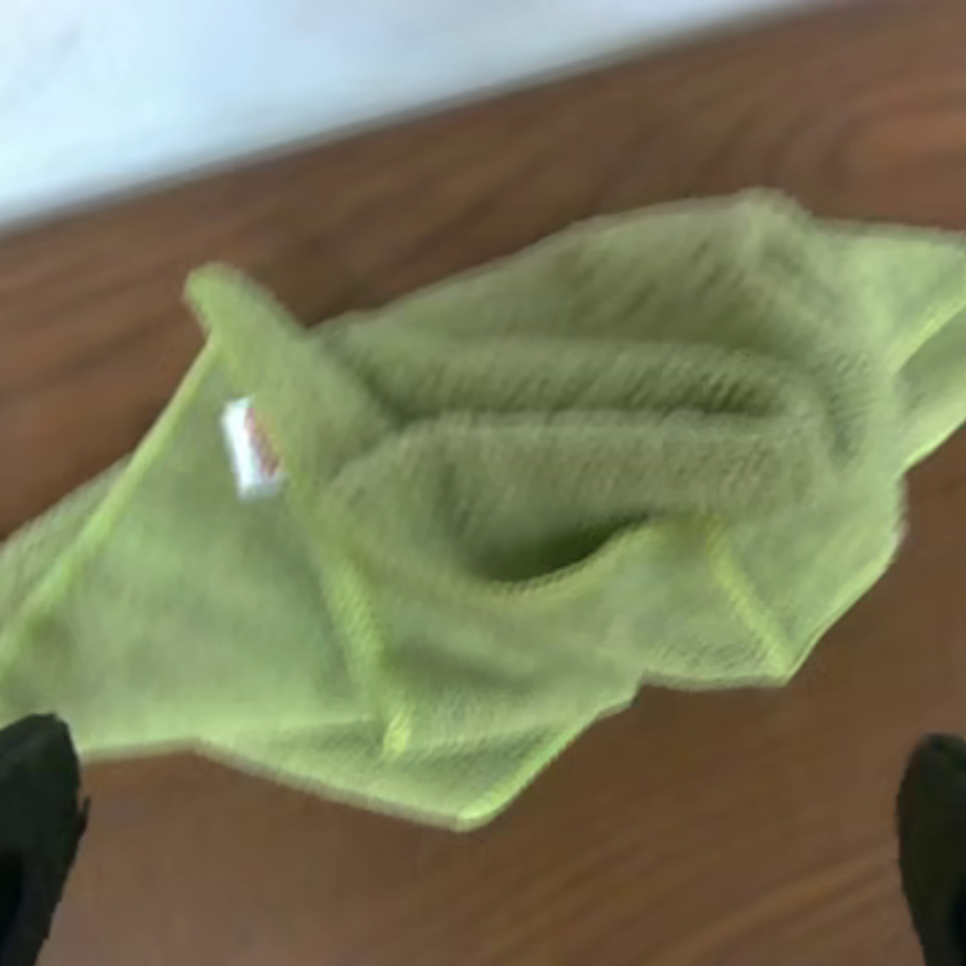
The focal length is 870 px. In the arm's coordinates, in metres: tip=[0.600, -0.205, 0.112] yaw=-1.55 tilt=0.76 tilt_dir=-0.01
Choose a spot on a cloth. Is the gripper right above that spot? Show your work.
Cloth: at (588, 444)
Going straight down, the gripper lands at: (468, 790)
Offset right in the image ≈ 0.023 m
Offset up in the image ≈ 0.068 m
Image right, in the arm's axes = (cos(yaw), sin(yaw)) = (cos(-1.55), sin(-1.55)) = (0.021, -1.000)
Image up, in the arm's axes = (-sin(yaw), cos(yaw)) = (1.000, 0.021)
Move = offset right · image right + offset up · image up = 0.023 · (0.021, -1.000) + 0.068 · (1.000, 0.021) = (0.068, -0.022) m
Target = tip + move = (0.600, -0.205) + (0.068, -0.022) = (0.668, -0.227) m
Distance to move = √(0.068² + (-0.022)²) = 0.071 m
Lined up (within 0.02 m)? 0.071 ≥ 0.02, so no
